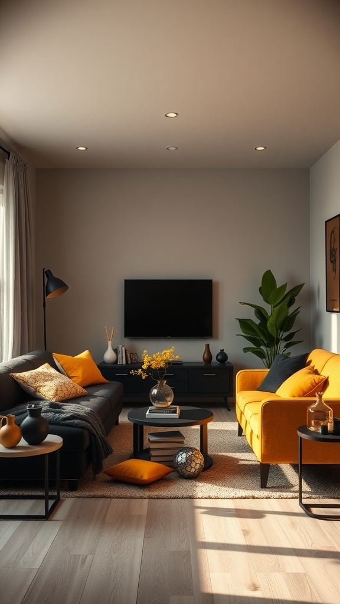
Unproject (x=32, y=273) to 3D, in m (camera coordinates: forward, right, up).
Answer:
(5.98, -1.50, 0.31)

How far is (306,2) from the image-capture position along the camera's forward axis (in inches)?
117

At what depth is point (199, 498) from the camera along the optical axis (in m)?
3.39

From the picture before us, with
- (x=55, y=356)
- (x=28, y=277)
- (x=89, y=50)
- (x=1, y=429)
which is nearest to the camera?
(x=1, y=429)

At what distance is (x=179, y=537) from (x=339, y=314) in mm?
3186

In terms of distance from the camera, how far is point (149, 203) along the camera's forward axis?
21.6ft

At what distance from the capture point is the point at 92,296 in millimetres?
6594

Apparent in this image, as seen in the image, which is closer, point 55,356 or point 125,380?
point 55,356

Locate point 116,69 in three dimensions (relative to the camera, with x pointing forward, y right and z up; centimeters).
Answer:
(376, -37, 160)

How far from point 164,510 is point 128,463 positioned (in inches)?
23.9

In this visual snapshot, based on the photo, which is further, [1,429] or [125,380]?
[125,380]

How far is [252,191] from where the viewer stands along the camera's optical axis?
6.57 meters

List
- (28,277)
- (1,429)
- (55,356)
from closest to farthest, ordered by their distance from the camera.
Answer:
(1,429), (55,356), (28,277)

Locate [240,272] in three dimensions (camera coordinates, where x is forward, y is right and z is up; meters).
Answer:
(6.55, 0.84, 0.36)

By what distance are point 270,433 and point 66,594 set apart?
65.8 inches

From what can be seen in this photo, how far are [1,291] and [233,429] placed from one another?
8.48 feet

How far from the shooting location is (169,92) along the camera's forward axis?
4.16 metres

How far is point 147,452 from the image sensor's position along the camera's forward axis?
4.22 metres

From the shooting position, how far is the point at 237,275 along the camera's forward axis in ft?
21.5

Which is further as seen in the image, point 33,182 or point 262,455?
point 33,182

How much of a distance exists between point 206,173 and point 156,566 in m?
4.95

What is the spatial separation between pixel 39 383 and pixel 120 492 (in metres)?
1.16

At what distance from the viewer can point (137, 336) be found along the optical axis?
6508 millimetres
